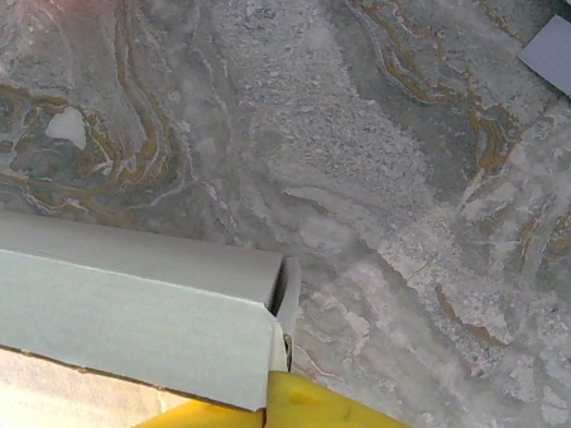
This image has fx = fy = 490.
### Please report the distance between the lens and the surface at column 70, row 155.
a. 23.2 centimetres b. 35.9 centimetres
a.

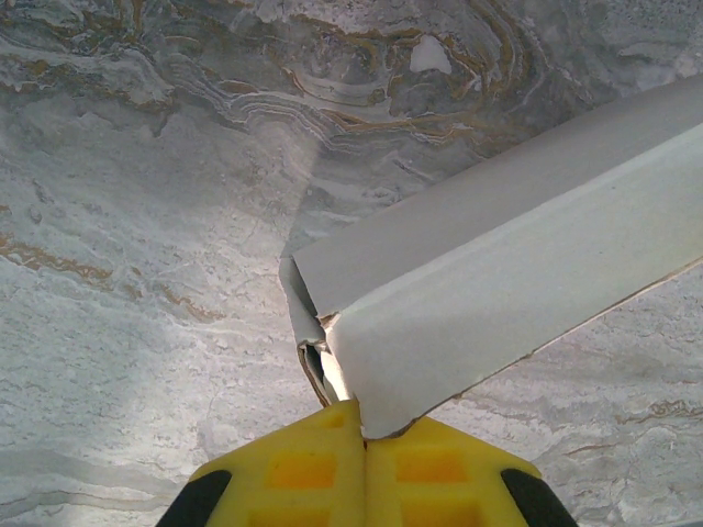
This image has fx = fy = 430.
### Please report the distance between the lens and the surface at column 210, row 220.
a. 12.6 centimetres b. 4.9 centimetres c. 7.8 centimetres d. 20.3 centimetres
d.

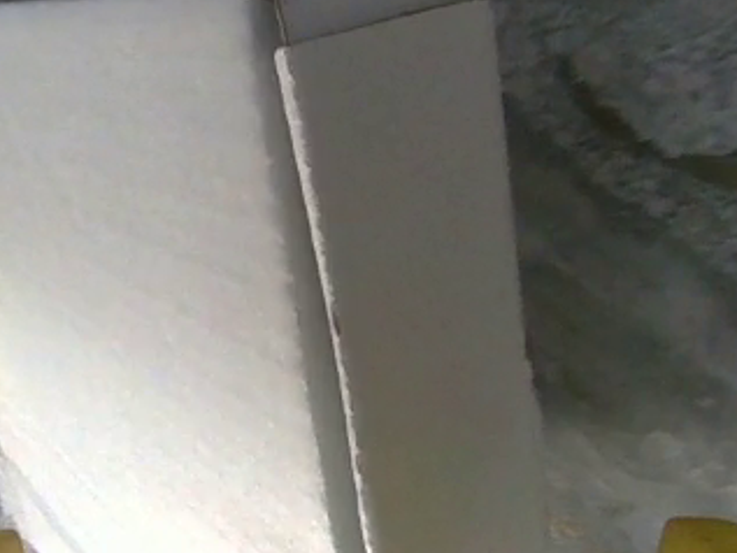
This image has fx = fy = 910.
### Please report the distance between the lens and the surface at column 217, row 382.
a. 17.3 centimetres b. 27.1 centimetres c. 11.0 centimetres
c.

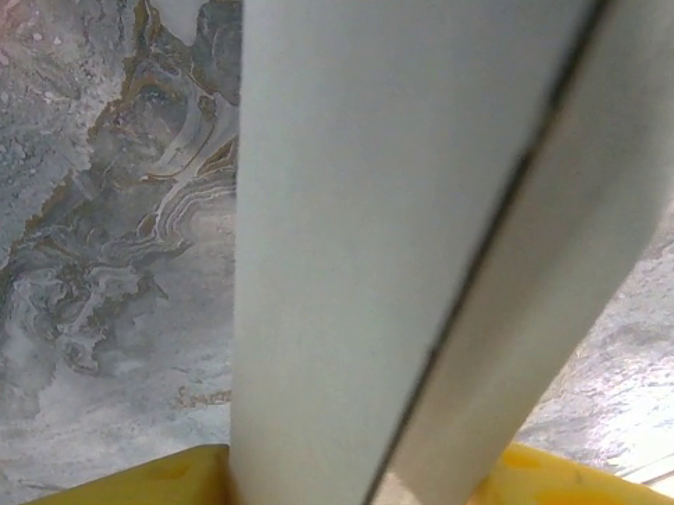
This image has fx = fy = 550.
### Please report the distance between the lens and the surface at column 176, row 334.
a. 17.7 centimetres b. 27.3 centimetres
b.

